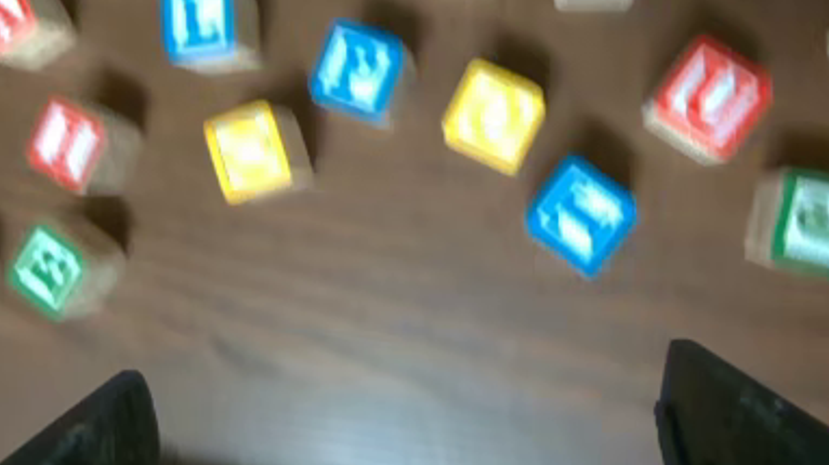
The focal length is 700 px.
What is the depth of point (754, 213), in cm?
26.4
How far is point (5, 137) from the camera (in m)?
0.338
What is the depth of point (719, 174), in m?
0.270
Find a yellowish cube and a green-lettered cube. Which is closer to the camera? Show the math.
Yellowish cube: pixel (256, 145), depth: about 27.9 cm
Green-lettered cube: pixel (810, 236), depth: about 23.5 cm
Depths: 23.5 < 27.9
Answer: green-lettered cube
